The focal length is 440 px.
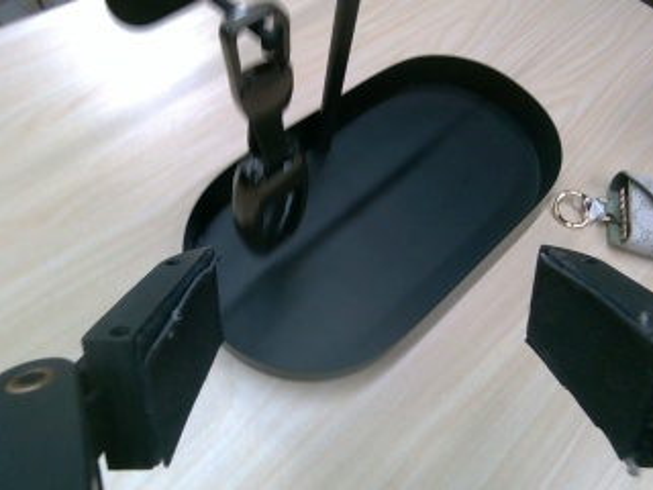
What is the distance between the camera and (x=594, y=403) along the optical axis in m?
0.08

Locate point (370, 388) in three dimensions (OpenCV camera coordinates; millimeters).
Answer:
(26, 84, 258)

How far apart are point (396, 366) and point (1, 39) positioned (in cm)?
39.3

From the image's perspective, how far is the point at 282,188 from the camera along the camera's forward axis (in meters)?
0.21

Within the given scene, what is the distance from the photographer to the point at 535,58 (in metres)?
0.41

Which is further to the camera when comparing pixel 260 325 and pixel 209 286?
pixel 260 325

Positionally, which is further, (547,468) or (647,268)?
(647,268)

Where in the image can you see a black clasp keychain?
[262, 154]

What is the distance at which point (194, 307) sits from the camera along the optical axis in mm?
85

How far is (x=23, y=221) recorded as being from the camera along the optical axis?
28.7 cm

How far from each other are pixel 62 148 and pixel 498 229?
0.32 meters

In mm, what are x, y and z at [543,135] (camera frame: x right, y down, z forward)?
(170, -85, 342)

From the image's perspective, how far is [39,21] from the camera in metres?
0.37

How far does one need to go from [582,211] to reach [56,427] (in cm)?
36.1

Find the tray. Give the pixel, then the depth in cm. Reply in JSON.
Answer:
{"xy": [411, 215], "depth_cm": 31.3}

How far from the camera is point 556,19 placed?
1.430 ft

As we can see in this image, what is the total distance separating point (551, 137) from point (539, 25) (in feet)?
0.55

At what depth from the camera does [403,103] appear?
0.36 metres

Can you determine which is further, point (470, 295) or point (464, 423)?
point (470, 295)
